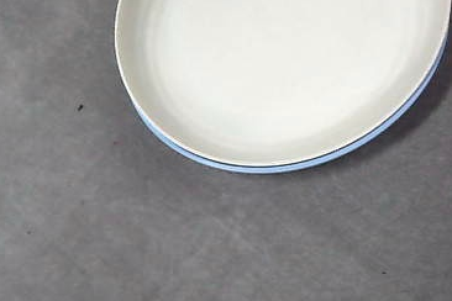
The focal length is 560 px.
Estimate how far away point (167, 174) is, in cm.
37.2
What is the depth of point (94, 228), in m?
0.38
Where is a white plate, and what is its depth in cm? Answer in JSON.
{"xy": [273, 46], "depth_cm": 36.3}
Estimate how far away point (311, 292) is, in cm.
32.0
